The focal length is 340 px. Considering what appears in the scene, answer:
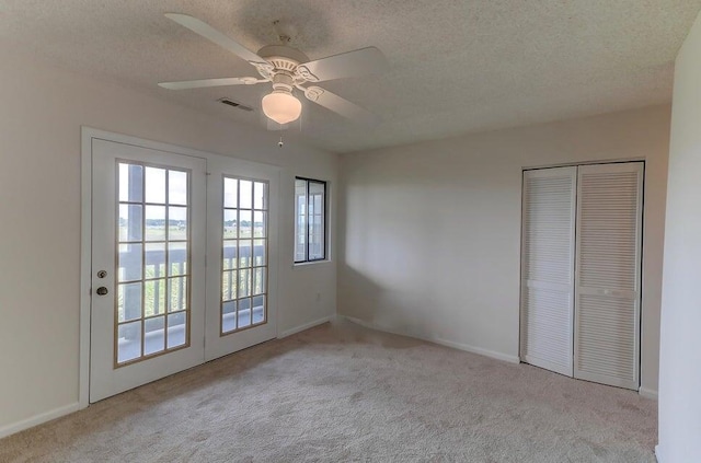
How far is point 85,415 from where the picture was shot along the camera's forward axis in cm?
246

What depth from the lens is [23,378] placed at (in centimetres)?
229

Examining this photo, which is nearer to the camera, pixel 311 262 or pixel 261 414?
pixel 261 414

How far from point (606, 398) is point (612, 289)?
93 centimetres

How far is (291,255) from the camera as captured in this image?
14.2 ft

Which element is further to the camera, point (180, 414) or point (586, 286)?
point (586, 286)

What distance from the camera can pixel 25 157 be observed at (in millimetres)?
2281

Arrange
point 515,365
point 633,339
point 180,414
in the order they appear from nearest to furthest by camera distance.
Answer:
point 180,414
point 633,339
point 515,365

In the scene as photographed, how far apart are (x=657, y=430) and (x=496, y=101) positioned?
2670 millimetres

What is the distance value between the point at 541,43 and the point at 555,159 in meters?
1.67

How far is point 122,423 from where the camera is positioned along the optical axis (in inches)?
93.4

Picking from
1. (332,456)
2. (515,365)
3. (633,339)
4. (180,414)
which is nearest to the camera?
(332,456)

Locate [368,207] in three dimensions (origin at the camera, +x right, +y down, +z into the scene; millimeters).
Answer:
(251, -334, 4711)

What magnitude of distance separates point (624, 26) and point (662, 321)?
1.75 metres

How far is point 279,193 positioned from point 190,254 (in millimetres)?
1293

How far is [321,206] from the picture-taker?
495cm

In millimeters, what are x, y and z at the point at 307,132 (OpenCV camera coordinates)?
(-499, -1138, 3920)

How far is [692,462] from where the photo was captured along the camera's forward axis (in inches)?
59.2

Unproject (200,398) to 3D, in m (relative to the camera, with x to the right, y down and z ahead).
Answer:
(-1.19, 1.34, 2.71)

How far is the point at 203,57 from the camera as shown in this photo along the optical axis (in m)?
2.16

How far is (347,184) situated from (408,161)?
991 millimetres

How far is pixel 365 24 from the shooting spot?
178 centimetres

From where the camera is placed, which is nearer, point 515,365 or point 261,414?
point 261,414
